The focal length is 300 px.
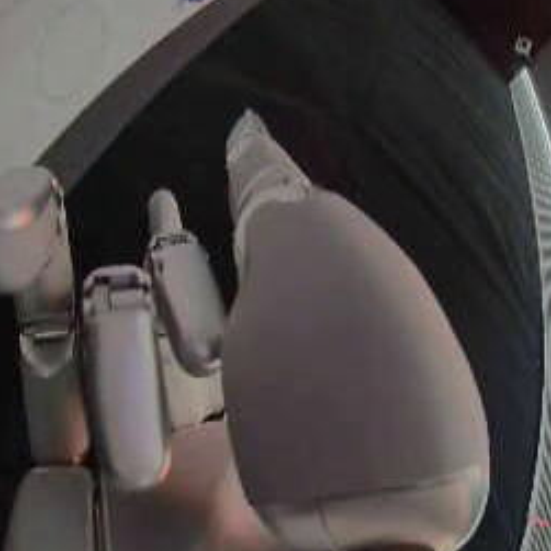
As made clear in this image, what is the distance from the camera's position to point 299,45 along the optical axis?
1.042 meters

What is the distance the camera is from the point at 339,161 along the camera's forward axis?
0.937 metres

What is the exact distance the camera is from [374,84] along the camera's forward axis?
3.673 ft

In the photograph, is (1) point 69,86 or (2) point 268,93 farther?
(2) point 268,93

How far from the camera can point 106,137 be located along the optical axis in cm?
27.3

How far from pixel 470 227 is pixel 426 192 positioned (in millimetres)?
247

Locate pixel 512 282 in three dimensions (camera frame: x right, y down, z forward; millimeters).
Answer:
(1055, 44, 1080)

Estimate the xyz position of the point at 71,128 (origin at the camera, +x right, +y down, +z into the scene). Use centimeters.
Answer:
(-17.9, -10.2, 20.6)

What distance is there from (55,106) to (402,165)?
1097 mm

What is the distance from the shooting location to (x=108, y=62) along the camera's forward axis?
200mm

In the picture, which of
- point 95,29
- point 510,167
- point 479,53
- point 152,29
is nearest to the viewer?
point 95,29

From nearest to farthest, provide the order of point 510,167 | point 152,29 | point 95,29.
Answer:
point 95,29, point 152,29, point 510,167

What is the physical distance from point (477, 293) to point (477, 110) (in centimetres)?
100.5

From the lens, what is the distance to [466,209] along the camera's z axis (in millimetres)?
1078

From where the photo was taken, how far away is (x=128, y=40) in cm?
20.7

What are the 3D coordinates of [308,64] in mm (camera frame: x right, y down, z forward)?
(137, -649, 1022)

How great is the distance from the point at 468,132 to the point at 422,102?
0.319 meters

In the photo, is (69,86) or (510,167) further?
(510,167)

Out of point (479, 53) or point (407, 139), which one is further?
point (479, 53)

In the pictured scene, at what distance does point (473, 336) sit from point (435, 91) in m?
1.002

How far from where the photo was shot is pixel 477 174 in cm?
118.2

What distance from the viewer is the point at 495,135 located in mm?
1399

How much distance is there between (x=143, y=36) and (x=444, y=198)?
1.148 m
